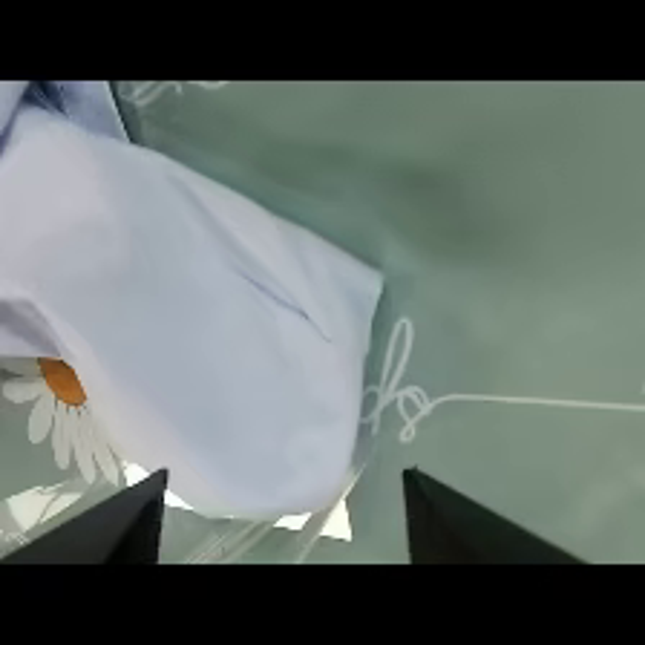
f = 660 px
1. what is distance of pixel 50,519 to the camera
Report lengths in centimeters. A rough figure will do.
38 cm.
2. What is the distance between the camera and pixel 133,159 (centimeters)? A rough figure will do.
24 cm.
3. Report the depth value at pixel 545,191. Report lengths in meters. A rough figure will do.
0.19 m.
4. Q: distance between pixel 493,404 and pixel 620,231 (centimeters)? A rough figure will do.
6 cm.
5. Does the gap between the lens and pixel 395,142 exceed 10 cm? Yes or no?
Yes.
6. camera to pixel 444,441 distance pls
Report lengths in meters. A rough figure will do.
0.22 m.
